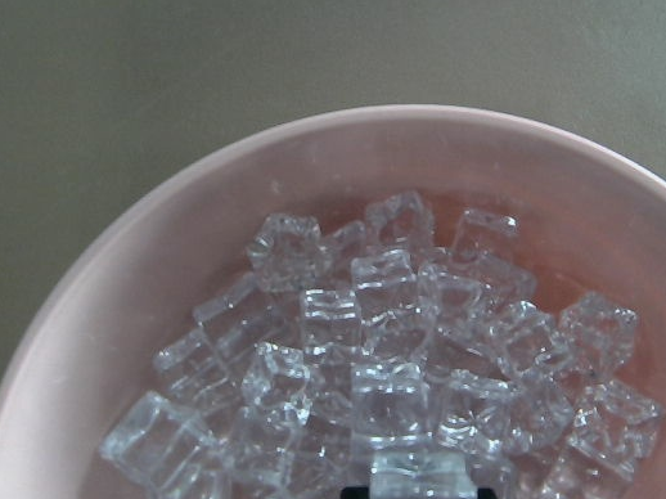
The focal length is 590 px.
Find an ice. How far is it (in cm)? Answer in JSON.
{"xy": [410, 480], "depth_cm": 15.1}
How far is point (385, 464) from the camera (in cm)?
16.1
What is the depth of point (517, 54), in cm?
24.1
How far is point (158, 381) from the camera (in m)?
0.189
